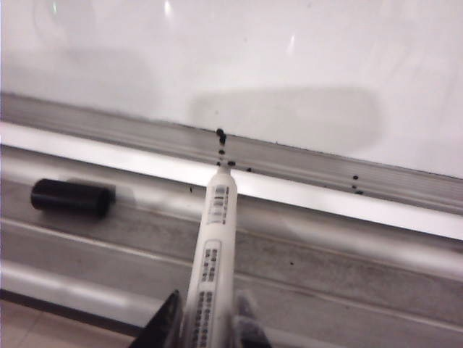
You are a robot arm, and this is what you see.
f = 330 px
Along the gripper's pointing direction, the short black cap lies ahead of the fingertips by 63 millimetres.
The marker is located 27 millimetres from the end effector's fingertips.
Projected onto the approach axis, the distance from the fingertips to the whiteboard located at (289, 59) comes to 67 millimetres.
You point straight at the whiteboard after moving 28 millimetres right and 53 millimetres up.
